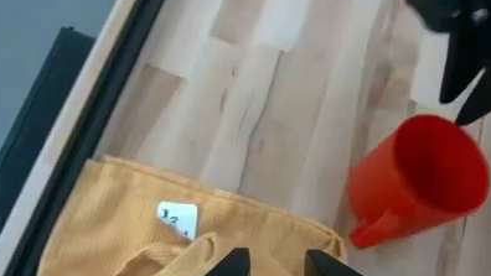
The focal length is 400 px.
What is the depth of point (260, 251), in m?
0.362
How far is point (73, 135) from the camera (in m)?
0.350
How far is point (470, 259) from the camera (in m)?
0.394
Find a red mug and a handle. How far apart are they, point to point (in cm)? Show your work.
Red mug: at (419, 181), depth ≈ 38.2 cm
Handle: at (372, 233), depth ≈ 35.1 cm
Gap in the image plane ≈ 7.2 cm
Depth gap = 38.2 - 35.1 = 3.1 cm
Distance = sqrt(gap in the image plane^2 + depth gap^2) = sqrt(7.2^2 + 3.1^2) = 7.8 cm
